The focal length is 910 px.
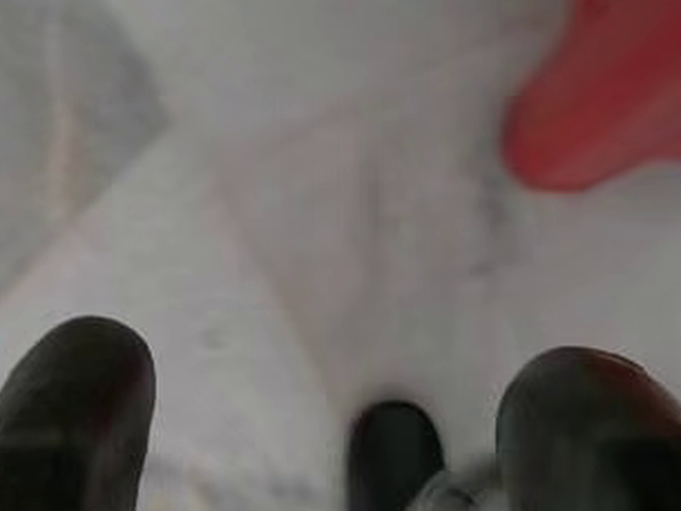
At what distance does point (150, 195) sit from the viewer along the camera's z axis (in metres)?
0.662

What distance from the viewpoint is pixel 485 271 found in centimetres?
65.7

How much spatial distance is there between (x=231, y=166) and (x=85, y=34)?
144 mm

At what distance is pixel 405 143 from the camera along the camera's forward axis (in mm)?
662

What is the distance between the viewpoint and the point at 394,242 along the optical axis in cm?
65.8

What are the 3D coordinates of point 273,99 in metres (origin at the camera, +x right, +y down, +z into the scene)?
(-0.050, -0.111, 0.664)

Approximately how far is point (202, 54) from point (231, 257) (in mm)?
148

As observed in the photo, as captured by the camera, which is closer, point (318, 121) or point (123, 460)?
point (123, 460)

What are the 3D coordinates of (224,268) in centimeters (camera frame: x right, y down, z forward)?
(-8.6, 1.1, 65.8)

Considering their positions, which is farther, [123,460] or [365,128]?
[365,128]

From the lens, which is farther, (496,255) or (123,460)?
(496,255)

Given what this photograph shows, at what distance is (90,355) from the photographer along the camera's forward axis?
9.2 centimetres

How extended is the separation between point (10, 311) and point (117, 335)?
60.1 centimetres

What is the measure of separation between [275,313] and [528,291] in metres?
0.179

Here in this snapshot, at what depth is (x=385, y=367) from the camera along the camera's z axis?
0.654m

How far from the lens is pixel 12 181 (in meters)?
0.663

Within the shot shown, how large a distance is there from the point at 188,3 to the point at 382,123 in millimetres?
165

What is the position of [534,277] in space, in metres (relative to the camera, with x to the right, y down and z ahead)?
(0.135, 0.017, 0.657)

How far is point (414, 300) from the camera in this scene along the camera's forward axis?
2.153 ft

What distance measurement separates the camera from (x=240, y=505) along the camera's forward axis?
648 millimetres

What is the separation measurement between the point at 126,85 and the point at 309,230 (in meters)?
0.170
